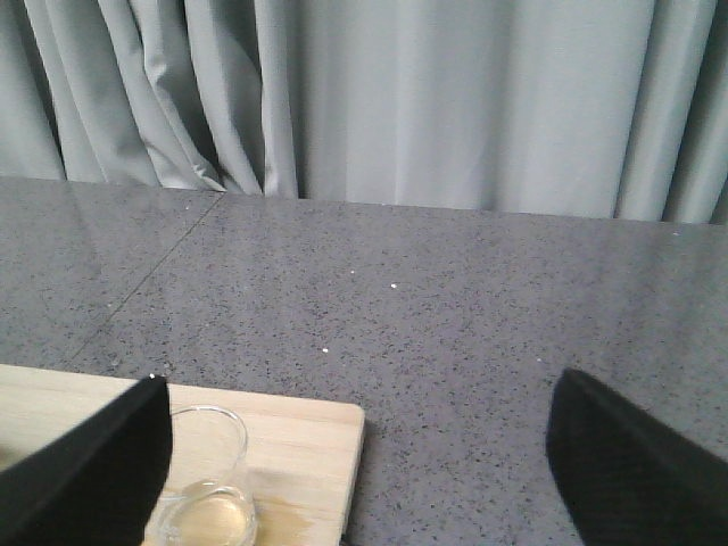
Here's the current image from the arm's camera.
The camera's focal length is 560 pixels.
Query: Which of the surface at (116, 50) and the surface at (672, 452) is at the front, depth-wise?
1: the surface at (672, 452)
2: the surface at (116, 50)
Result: 1
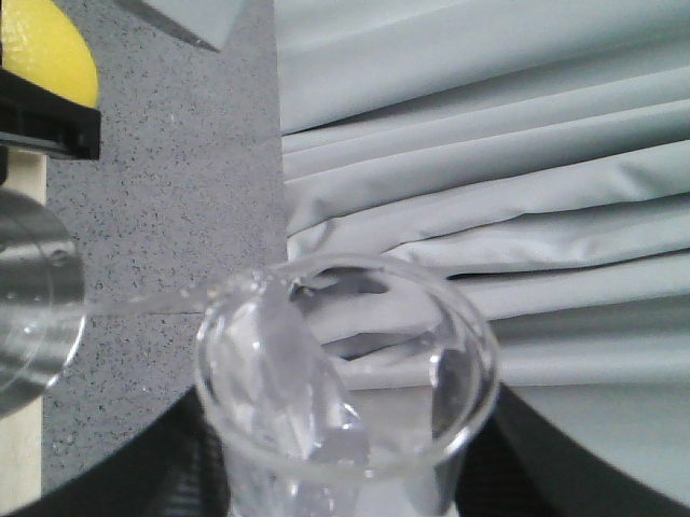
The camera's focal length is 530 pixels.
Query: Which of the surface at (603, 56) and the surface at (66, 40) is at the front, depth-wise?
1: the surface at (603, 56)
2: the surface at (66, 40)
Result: 2
